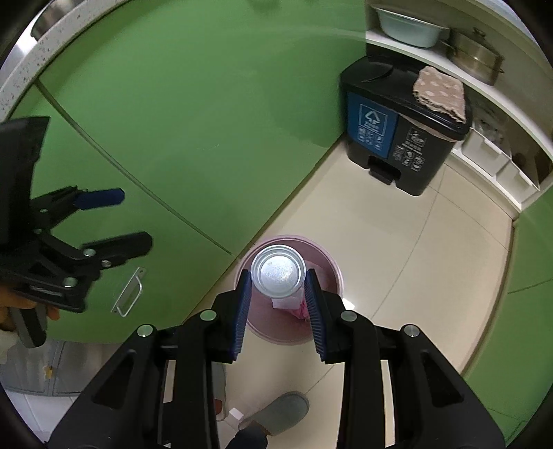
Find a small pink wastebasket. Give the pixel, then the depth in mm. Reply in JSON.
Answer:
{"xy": [332, 273], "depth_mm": 376}

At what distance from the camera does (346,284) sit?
0.62 metres

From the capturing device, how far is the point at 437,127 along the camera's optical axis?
0.38 meters

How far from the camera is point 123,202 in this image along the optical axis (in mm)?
269

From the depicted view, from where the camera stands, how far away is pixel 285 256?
0.12 m

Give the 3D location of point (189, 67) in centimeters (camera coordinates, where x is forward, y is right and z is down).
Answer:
(22.5, -12.3, -22.4)

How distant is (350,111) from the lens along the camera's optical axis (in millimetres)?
583

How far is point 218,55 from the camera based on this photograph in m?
0.24

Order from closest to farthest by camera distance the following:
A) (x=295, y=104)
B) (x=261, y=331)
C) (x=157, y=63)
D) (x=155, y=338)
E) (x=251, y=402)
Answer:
1. (x=155, y=338)
2. (x=157, y=63)
3. (x=261, y=331)
4. (x=295, y=104)
5. (x=251, y=402)

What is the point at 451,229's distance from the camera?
597 millimetres

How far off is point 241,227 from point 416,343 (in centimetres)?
57.0

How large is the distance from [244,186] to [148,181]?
0.25 meters

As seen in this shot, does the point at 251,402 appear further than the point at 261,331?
Yes

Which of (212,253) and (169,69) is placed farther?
(212,253)

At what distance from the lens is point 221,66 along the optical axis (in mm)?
262

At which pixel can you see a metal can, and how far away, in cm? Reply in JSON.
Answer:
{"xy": [278, 271], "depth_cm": 12.3}

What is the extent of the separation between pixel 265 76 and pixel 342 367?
2.542 feet

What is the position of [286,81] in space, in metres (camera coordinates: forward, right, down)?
(0.389, 0.022, -0.310)

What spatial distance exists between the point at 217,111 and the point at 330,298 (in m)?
0.34
